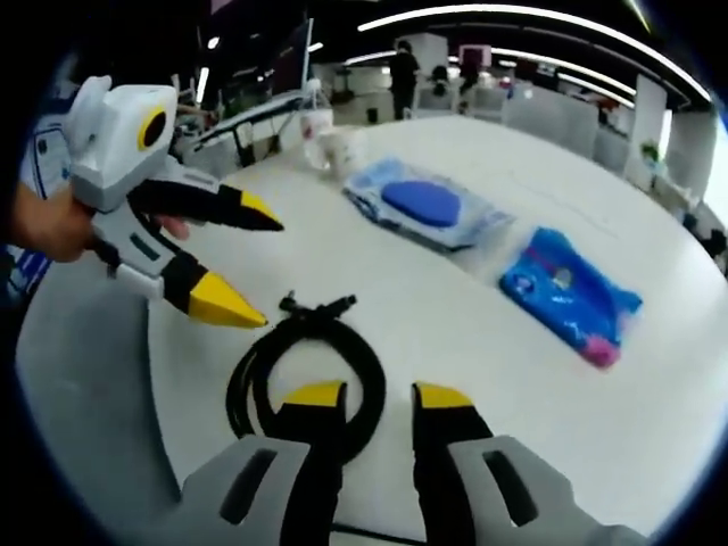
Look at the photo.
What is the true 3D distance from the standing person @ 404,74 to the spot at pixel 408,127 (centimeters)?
281.9 cm
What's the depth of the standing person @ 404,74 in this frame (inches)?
92.4 in
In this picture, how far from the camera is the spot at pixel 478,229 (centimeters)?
21.5 cm
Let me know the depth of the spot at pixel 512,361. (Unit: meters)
0.141 m
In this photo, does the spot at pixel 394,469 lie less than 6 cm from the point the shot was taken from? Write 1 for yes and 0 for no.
0
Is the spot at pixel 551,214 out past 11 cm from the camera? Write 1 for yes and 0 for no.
1
